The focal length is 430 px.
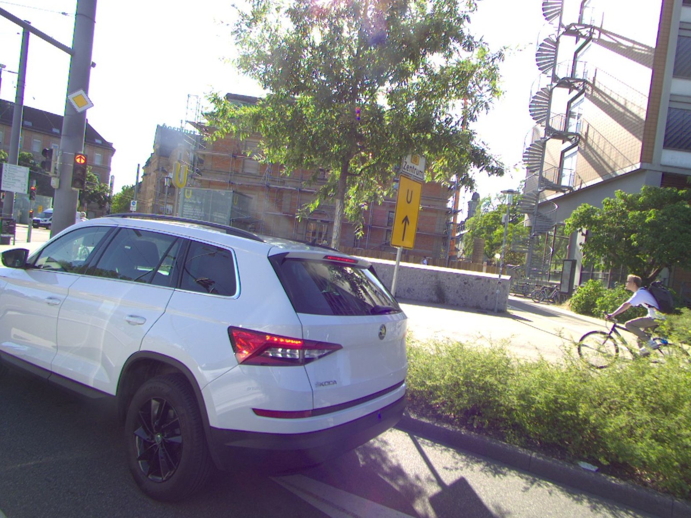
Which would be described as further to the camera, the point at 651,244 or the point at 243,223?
the point at 243,223

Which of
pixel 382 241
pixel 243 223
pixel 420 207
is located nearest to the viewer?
pixel 420 207

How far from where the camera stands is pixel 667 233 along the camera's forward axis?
17.3 meters

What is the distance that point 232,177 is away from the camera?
3515 cm

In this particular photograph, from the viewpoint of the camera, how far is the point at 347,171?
601 centimetres

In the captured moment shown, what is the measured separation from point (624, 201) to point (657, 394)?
19797mm

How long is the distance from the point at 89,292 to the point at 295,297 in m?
1.68

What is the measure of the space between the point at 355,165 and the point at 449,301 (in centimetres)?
1036

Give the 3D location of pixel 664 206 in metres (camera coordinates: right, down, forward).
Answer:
(15.05, -2.41, 19.47)

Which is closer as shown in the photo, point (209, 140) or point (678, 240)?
point (209, 140)

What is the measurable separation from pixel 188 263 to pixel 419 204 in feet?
12.4

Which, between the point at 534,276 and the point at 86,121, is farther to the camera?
the point at 534,276

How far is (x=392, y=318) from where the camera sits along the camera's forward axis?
2876 millimetres

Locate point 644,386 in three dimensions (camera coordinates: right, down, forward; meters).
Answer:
(2.87, 1.18, 3.93)

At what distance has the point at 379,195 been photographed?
689 cm

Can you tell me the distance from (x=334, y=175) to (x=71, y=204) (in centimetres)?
738

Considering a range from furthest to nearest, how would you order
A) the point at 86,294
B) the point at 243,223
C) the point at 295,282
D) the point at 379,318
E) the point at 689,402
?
the point at 243,223
the point at 689,402
the point at 86,294
the point at 379,318
the point at 295,282

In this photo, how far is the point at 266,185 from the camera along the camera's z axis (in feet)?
109

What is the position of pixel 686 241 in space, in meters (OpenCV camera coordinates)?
(13.99, -0.72, 16.84)

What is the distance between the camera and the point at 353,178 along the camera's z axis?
6.38 meters

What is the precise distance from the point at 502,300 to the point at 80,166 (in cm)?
1342

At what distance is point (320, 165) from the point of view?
16.5 feet

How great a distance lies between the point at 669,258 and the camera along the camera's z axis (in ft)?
61.0
